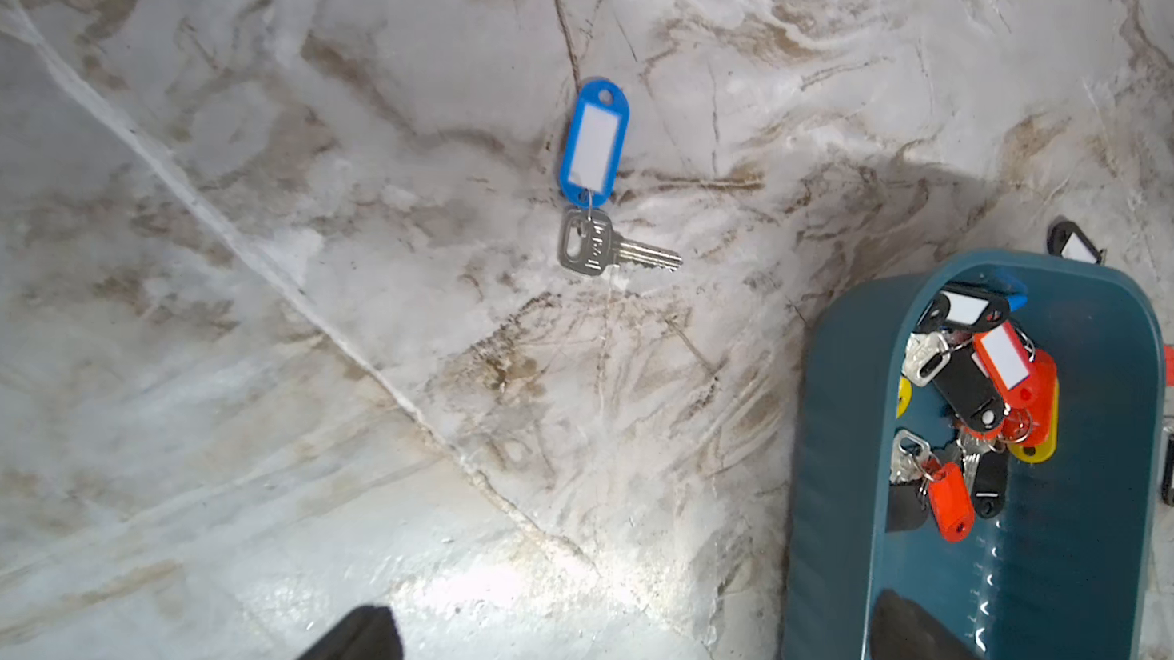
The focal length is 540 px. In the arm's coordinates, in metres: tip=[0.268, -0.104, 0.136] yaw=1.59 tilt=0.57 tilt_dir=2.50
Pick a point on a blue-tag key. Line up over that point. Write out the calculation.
Blue-tag key: pixel (591, 142)
Going straight down, the gripper lands at: (521, 453)
Gap right in the image: about 0.027 m
Gap up in the image: about 0.112 m
Image right, in the arm's axes = (cos(yaw), sin(yaw)) = (cos(1.59), sin(1.59)) = (-0.019, 1.000)
Image up, in the arm's axes = (-sin(yaw), cos(yaw)) = (-1.000, -0.019)
Move = gap right * image right + gap up * image up = 0.027 * (-0.019, 1.000) + 0.112 * (-1.000, -0.019) = (-0.113, 0.025) m
Goal = tip + move = (0.268, -0.104) + (-0.113, 0.025) = (0.155, -0.079) m
Distance to move = sqrt((-0.113)^2 + 0.025^2) = 0.116 m
Lined up before the move (within 0.02 m)? 0.116 >= 0.02, so no
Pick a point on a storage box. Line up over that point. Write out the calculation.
Storage box: pixel (1073, 616)
Going straight down, the gripper lands at: (521, 453)
Gap right in the image: about 0.266 m
Gap up in the image: about -0.091 m
Image right, in the arm's axes = (cos(yaw), sin(yaw)) = (cos(1.59), sin(1.59)) = (-0.019, 1.000)
Image up, in the arm's axes = (-sin(yaw), cos(yaw)) = (-1.000, -0.019)
Move = gap right * image right + gap up * image up = 0.266 * (-0.019, 1.000) + (-0.091) * (-1.000, -0.019) = (0.086, 0.268) m
Goal = tip + move = (0.268, -0.104) + (0.086, 0.268) = (0.354, 0.164) m
Distance to move = sqrt(0.086^2 + 0.268^2) = 0.281 m
Lined up before the move (within 0.02 m)? 0.281 >= 0.02, so no
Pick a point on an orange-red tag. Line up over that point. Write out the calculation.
Orange-red tag: pixel (949, 498)
Going straight down, the gripper lands at: (521, 453)
Gap right in the image: about 0.218 m
Gap up in the image: about -0.039 m
Image right, in the arm's axes = (cos(yaw), sin(yaw)) = (cos(1.59), sin(1.59)) = (-0.019, 1.000)
Image up, in the arm's axes = (-sin(yaw), cos(yaw)) = (-1.000, -0.019)
Move = gap right * image right + gap up * image up = 0.218 * (-0.019, 1.000) + (-0.039) * (-1.000, -0.019) = (0.035, 0.219) m
Goal = tip + move = (0.268, -0.104) + (0.035, 0.219) = (0.303, 0.115) m
Distance to move = sqrt(0.035^2 + 0.219^2) = 0.222 m
Lined up before the move (within 0.02 m)? 0.222 >= 0.02, so no
